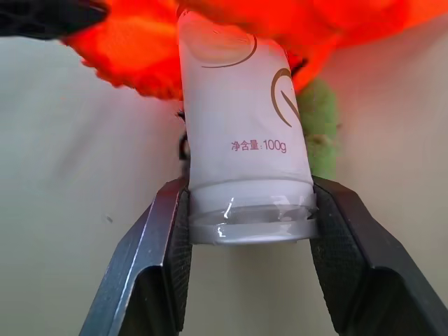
[request] What does the white tube at (242, 140) measure across?
a) 1.5 inches b) 0.9 inches c) 0.6 inches
[reply] a) 1.5 inches
